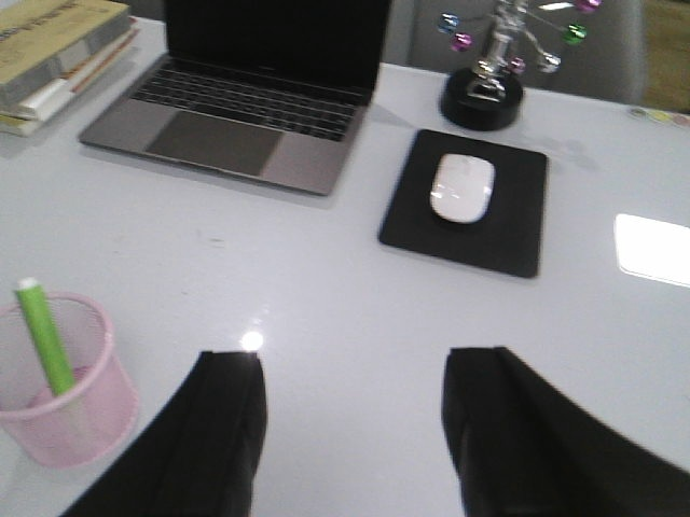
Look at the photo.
[request] Along the viewing direction, how far away is the spot at pixel (x=479, y=218) (millimeters)? Roughly is fine. Spell it out.
[reply] five hundred seventy-one millimetres
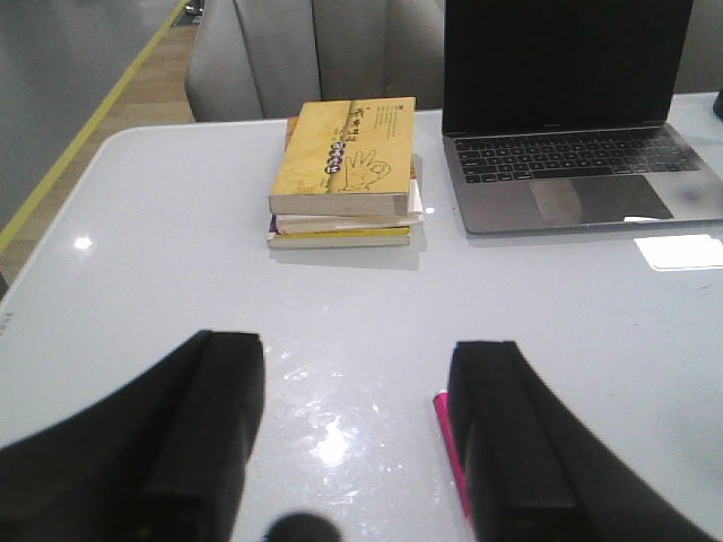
[request] Along the viewing direction, how far away is the spot at pixel (x=122, y=311) (millimeters)? Roughly is fine. Spell it out.
[reply] five hundred thirty-nine millimetres
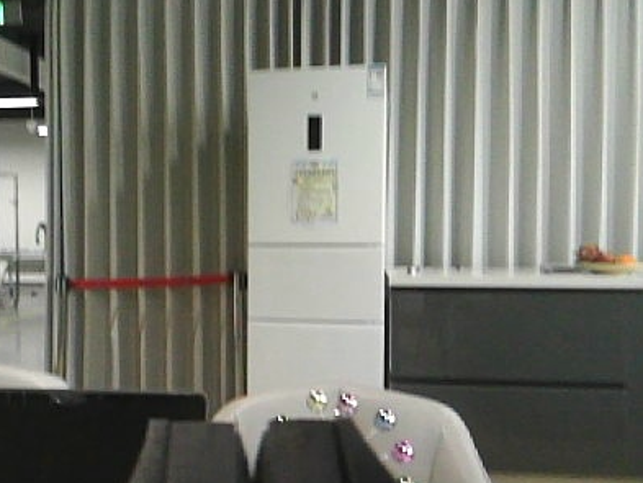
[request] Along the viewing direction, how far away is the spot at pixel (x=359, y=67) (millimeters)? Roughly is fine. Spell it out.
[reply] three thousand four hundred twenty-five millimetres
